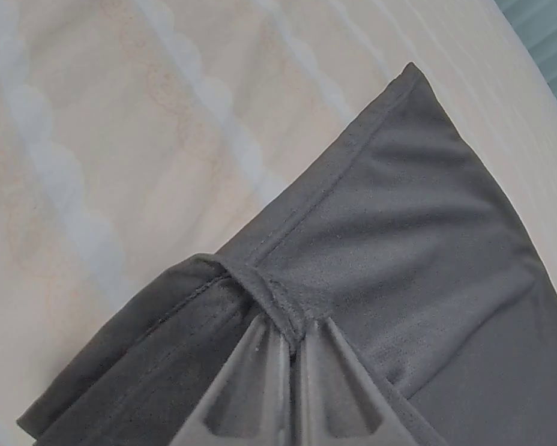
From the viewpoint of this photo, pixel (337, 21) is 20.2 cm away.
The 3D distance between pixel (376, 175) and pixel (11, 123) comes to 17.6 cm.
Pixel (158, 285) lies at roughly 10.7 cm from the camera.
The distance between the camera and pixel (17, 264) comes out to 9.0 cm.
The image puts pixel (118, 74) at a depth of 11.7 cm.
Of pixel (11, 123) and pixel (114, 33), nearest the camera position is pixel (11, 123).
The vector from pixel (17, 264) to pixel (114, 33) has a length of 10.7 cm.
